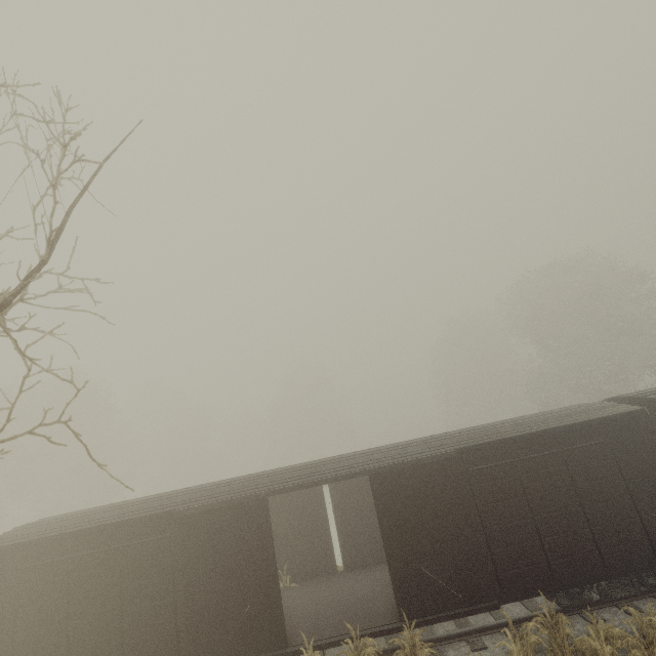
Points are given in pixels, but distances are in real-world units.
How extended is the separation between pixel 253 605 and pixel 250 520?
74.0 inches

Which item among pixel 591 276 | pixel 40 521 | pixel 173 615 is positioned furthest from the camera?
pixel 591 276

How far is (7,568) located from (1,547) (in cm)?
54

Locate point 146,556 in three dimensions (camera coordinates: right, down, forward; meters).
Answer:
(-4.69, 5.88, 8.45)

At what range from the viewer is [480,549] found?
8.29 meters

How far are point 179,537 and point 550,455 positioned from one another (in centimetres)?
1009

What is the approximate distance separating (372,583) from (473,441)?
17.8 feet

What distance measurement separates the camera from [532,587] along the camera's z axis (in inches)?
318

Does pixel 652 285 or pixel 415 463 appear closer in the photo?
pixel 415 463

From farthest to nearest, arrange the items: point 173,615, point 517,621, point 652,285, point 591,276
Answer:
1. point 591,276
2. point 652,285
3. point 517,621
4. point 173,615

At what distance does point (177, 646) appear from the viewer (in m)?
7.89

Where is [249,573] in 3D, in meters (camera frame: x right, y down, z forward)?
(-1.98, 6.19, 8.27)

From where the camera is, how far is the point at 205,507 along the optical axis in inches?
338

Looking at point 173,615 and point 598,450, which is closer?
point 173,615

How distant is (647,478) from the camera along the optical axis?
8.66 metres

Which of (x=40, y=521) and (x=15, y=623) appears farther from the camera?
(x=40, y=521)

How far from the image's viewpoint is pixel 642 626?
728cm

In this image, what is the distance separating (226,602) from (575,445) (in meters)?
9.96

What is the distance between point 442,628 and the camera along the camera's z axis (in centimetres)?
930

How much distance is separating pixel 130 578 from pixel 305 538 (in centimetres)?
535
